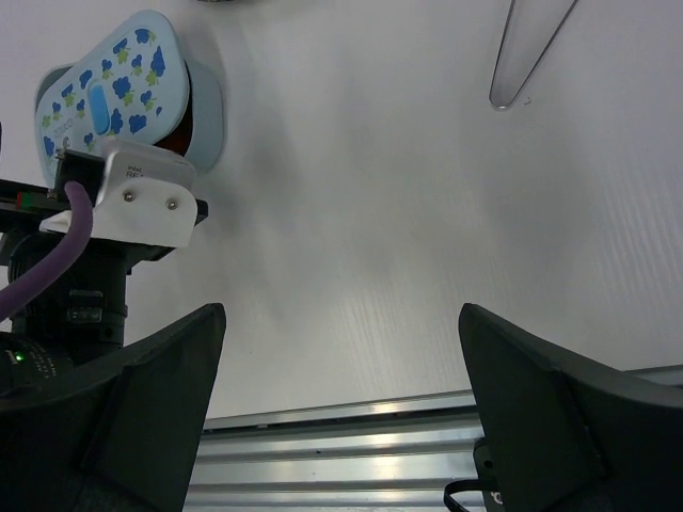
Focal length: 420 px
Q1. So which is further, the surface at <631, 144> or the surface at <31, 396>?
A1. the surface at <631, 144>

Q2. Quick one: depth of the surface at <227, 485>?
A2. approx. 399 mm

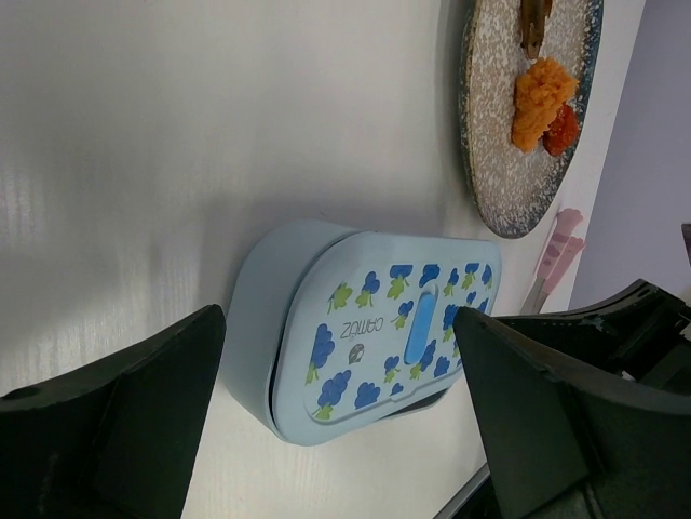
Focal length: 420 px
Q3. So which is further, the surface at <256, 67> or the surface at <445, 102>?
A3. the surface at <445, 102>

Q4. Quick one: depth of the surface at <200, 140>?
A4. approx. 164 mm

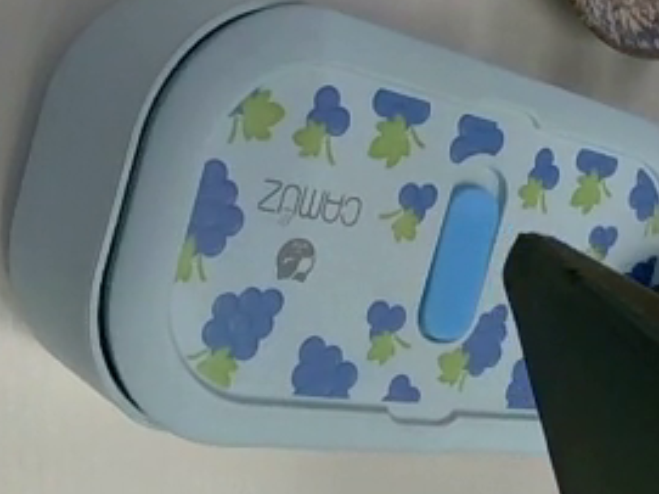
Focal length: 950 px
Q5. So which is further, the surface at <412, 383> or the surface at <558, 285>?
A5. the surface at <412, 383>

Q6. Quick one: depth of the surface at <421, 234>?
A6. approx. 242 mm

